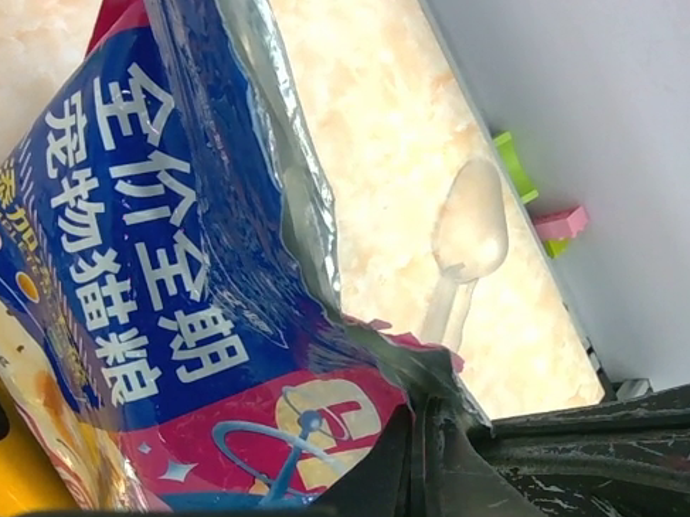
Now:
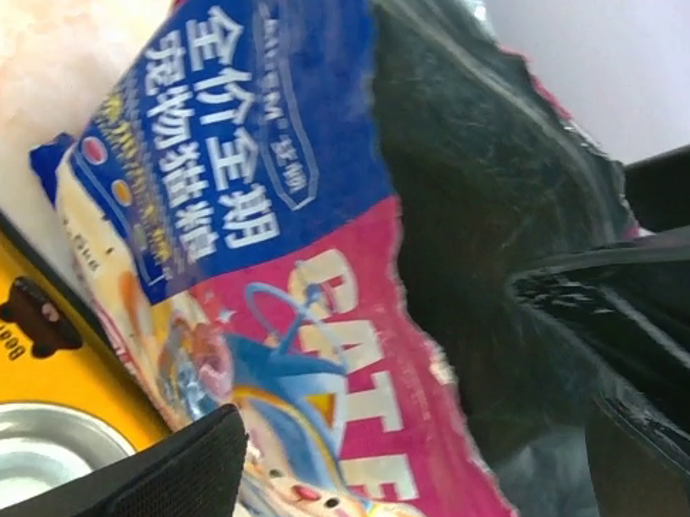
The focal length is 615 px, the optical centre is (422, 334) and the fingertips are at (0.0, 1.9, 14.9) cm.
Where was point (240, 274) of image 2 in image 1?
[196, 415]
